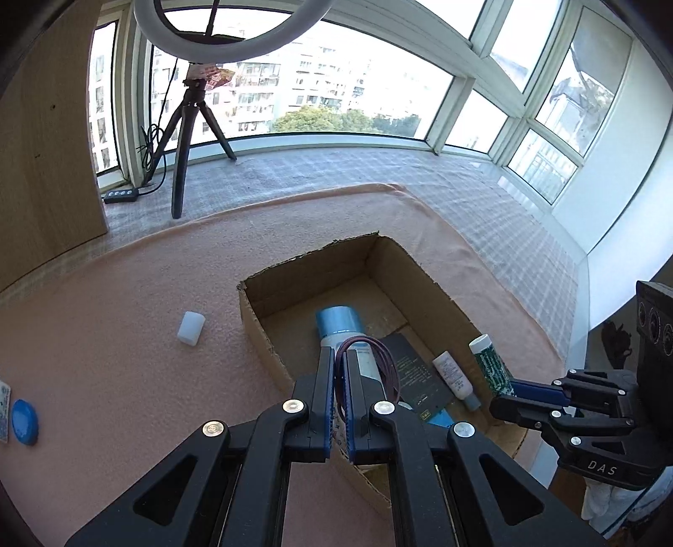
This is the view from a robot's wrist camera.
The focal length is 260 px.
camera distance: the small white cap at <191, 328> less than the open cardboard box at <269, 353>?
no

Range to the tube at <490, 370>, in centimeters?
14.7 cm

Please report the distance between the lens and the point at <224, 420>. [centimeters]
18.1 cm

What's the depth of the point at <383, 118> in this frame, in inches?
24.6 in

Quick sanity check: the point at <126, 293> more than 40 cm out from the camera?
no

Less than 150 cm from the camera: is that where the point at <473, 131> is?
yes

